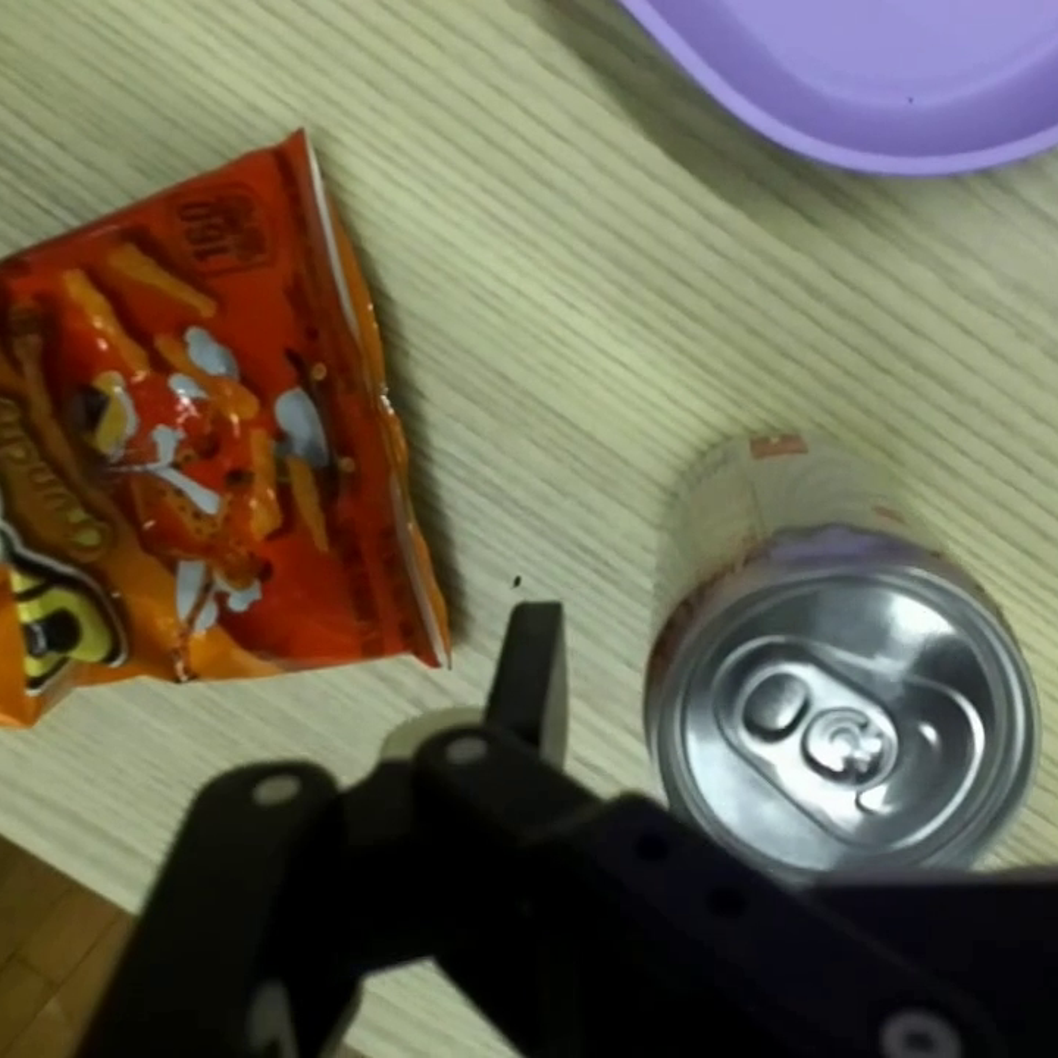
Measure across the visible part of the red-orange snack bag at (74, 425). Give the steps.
Actual size ≈ 8.2 cm
Edge pixels: (23, 249), (147, 678)
Size in the image = √((147 − 23)² + (678 − 249)²) = 447 px
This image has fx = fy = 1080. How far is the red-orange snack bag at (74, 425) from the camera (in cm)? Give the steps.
Depth = focal length × actual size / size in the image = 1080 × 8.2 / 447 = 19.8 cm
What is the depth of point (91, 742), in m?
0.27
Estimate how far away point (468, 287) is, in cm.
24.2
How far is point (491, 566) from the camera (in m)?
0.26
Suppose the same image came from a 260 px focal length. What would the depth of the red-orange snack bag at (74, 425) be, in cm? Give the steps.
Depth = focal length × actual size / size in the image = 260 × 8.2 / 447 = 4.8 cm
